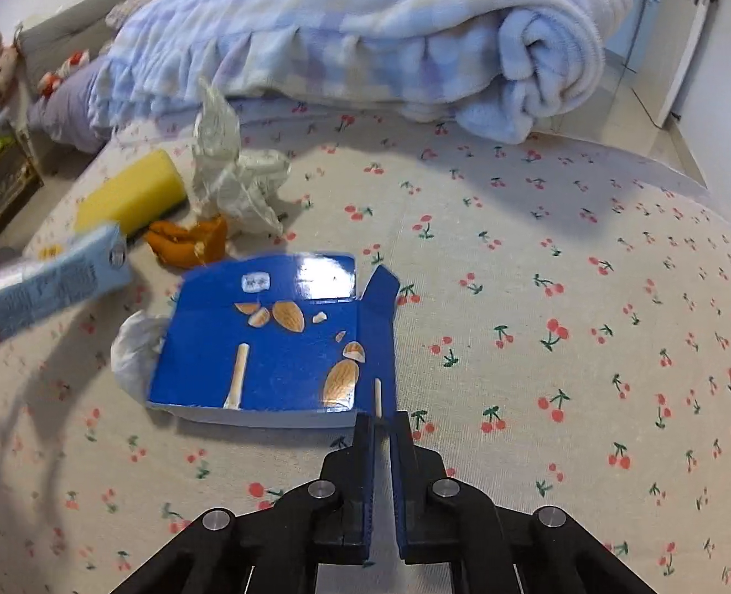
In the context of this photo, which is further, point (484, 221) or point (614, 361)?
point (484, 221)

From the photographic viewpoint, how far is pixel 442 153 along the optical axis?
22.8 centimetres

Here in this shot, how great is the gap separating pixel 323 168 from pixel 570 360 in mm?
193

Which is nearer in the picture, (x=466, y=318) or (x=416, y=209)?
(x=466, y=318)

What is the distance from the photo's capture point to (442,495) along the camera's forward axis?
0.231 ft

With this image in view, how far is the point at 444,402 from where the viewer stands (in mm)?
133

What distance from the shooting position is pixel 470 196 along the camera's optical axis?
201 millimetres

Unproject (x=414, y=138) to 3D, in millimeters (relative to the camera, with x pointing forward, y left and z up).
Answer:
(241, -36, 123)

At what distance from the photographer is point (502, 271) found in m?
0.168

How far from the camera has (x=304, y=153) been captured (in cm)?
23.8

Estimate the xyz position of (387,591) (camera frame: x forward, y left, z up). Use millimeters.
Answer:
(91, -7, -108)

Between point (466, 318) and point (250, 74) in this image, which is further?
point (250, 74)

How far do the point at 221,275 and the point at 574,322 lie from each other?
0.174m

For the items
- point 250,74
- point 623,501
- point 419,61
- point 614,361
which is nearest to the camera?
point 623,501

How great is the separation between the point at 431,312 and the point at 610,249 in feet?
0.433

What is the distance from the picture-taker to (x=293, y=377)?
12.1 cm

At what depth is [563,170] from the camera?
0.220 meters

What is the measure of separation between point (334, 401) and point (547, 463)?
91mm

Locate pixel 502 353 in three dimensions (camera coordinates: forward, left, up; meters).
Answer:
(0.143, -0.062, -0.025)

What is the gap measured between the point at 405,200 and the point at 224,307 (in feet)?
0.398

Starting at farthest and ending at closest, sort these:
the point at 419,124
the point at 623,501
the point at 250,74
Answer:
the point at 419,124, the point at 250,74, the point at 623,501

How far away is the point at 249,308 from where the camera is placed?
13.9 cm

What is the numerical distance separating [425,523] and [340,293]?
3.74 inches
